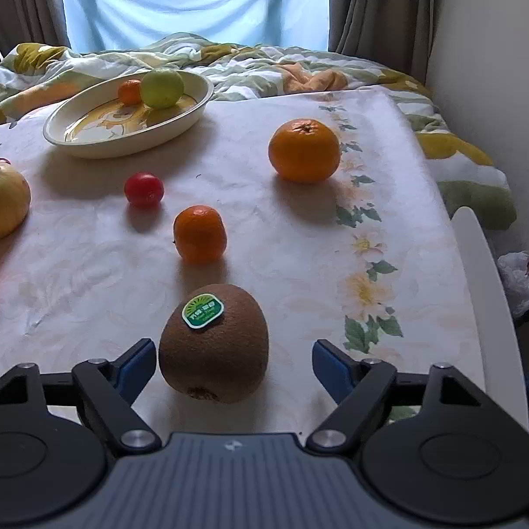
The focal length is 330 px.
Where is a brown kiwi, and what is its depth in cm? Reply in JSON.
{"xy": [214, 343], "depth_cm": 11.3}
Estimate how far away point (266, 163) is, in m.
0.271
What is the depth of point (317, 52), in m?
0.991
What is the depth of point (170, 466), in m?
0.049
